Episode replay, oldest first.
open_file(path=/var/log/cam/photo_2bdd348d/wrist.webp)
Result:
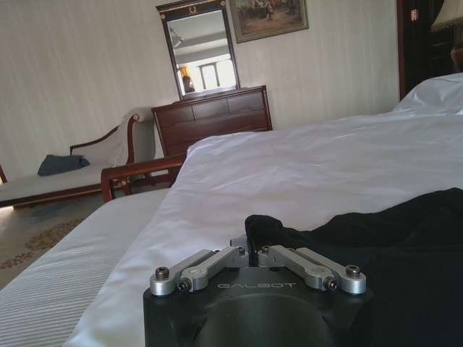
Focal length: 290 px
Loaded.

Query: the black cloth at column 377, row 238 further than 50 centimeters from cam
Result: No
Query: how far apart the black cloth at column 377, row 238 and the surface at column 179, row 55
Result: 320 centimeters
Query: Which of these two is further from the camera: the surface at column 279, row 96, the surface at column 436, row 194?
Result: The surface at column 279, row 96
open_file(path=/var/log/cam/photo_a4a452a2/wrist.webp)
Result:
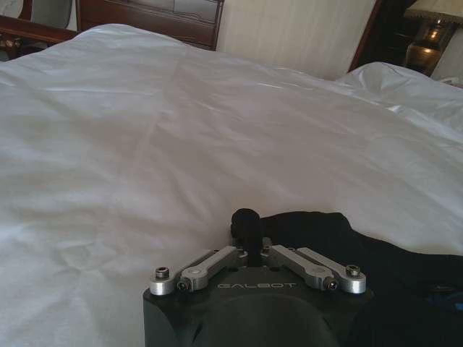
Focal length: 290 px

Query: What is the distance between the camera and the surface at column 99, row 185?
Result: 22 centimeters
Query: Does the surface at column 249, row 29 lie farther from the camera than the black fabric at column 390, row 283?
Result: Yes
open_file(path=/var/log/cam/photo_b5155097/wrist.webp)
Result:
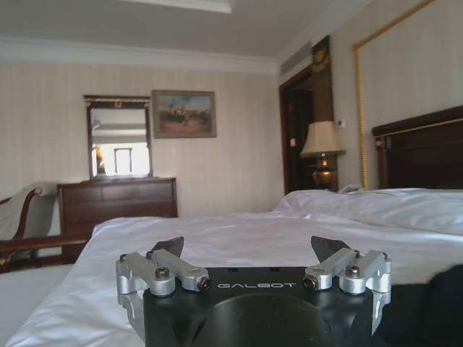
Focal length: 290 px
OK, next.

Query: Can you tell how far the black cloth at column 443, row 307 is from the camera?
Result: 40 centimeters
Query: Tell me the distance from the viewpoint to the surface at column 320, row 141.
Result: 267 centimeters
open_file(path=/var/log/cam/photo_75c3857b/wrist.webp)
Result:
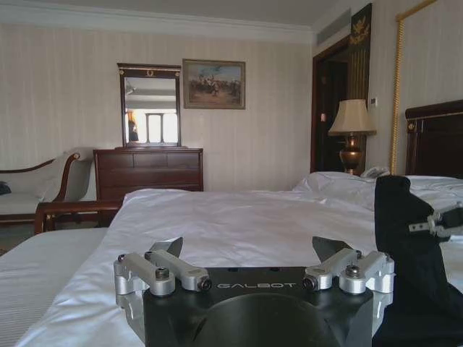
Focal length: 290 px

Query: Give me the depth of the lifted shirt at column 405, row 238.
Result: 42 centimeters
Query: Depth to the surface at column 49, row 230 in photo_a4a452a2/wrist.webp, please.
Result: 17 centimeters
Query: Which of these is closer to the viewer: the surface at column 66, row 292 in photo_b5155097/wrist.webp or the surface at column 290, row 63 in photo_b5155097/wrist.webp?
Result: The surface at column 66, row 292 in photo_b5155097/wrist.webp
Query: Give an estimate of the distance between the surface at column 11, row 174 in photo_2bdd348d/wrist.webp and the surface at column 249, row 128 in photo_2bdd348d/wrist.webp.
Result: 295 centimeters
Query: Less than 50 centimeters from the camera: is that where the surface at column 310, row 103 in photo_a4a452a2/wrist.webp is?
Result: No
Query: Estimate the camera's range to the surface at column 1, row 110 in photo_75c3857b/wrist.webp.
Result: 317 centimeters
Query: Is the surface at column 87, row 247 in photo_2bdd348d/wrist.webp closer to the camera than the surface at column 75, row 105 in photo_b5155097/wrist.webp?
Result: Yes
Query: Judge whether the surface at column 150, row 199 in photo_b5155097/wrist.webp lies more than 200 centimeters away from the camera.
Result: Yes
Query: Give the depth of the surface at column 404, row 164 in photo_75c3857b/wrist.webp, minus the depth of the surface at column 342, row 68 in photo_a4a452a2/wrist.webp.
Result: -82 centimeters
